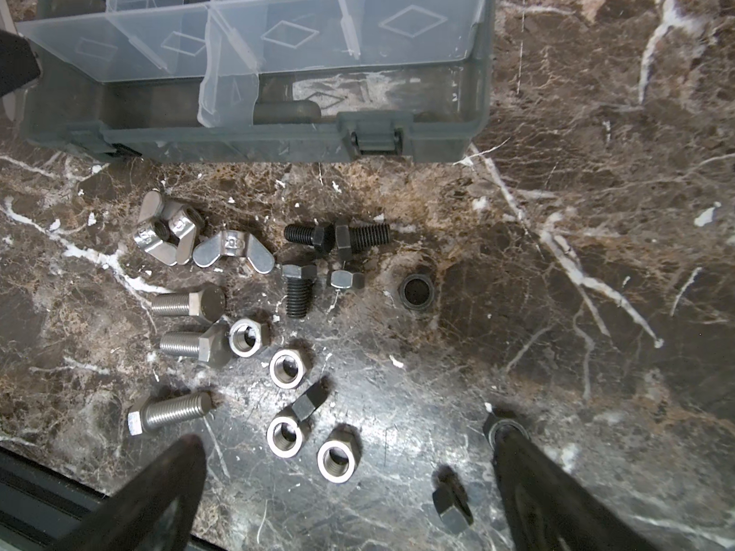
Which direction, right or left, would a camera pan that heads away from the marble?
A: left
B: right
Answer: A
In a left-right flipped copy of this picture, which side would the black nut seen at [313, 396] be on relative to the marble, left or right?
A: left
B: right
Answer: B
